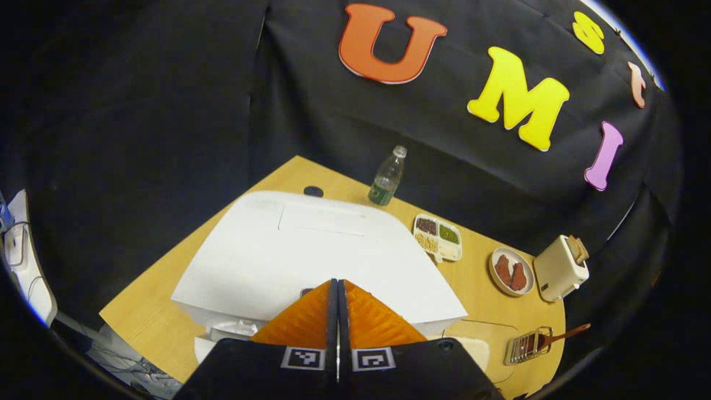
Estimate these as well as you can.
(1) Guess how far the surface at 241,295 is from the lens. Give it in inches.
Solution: Its depth is about 6 in.
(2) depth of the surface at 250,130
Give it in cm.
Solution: I'd say 75 cm.
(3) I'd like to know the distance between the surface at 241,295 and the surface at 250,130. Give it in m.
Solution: 0.76 m
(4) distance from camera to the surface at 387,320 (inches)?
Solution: It's 4 in away.
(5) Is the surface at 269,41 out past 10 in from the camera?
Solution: yes
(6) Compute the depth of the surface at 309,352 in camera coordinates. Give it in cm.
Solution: It's 7 cm away.
